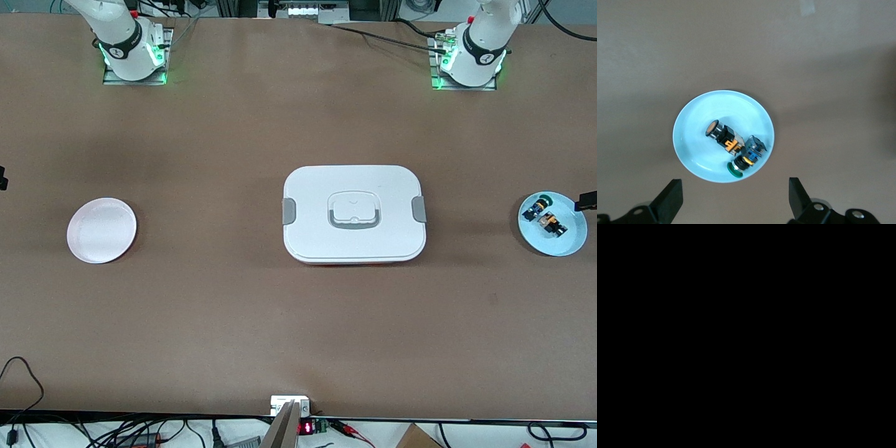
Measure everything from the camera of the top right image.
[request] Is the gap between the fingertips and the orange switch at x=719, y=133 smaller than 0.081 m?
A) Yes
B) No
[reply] B
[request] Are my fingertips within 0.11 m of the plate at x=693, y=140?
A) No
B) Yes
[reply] A
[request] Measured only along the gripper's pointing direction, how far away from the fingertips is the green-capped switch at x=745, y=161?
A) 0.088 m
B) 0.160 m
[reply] B
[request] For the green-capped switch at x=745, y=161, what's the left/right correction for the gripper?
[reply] 0.006 m to the right.
